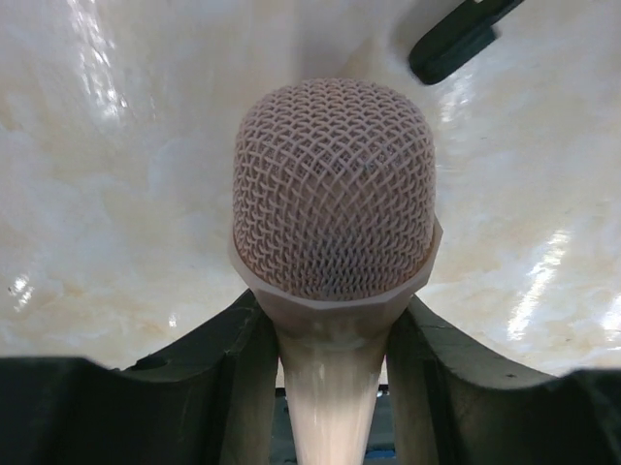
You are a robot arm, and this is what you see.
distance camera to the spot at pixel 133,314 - 16.9 centimetres
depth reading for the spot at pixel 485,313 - 18.0 centimetres
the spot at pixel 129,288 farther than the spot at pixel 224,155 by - 3.3 centimetres
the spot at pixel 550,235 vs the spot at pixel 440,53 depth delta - 5.4 centimetres
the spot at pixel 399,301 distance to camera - 8.9 centimetres
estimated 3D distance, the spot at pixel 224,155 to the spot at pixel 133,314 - 8.3 centimetres
